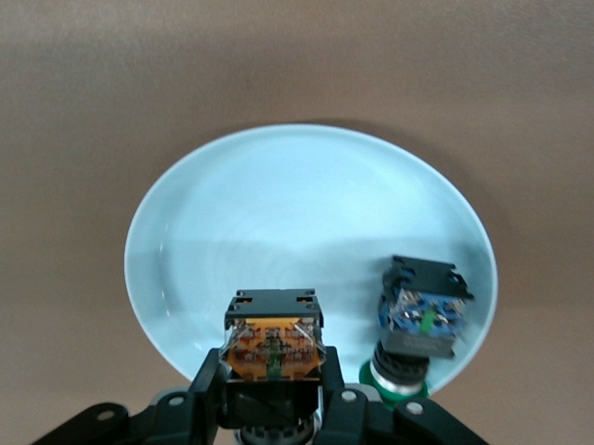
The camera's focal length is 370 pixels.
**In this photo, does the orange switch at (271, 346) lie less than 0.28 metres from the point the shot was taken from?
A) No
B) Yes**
B

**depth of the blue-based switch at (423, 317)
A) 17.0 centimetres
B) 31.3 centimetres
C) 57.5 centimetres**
A

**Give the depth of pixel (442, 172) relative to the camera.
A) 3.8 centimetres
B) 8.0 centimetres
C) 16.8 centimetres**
C

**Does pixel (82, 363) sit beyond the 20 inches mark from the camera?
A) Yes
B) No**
B

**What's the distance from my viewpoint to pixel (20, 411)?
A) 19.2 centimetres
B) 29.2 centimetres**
B

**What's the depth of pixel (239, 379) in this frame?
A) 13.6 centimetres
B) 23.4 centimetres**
A

